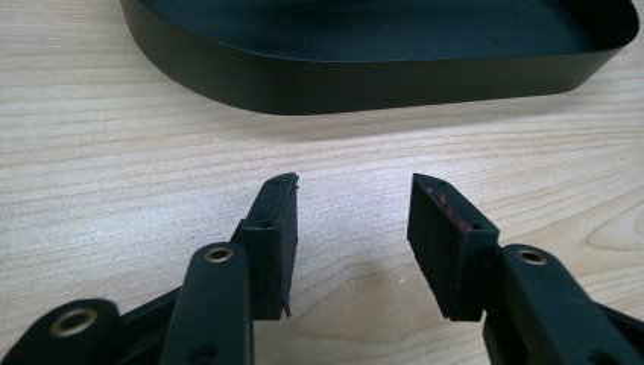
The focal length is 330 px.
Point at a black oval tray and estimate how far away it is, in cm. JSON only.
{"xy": [365, 72], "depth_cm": 13.0}
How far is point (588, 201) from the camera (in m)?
0.15
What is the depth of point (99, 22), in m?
0.15
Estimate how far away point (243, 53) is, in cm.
11.6
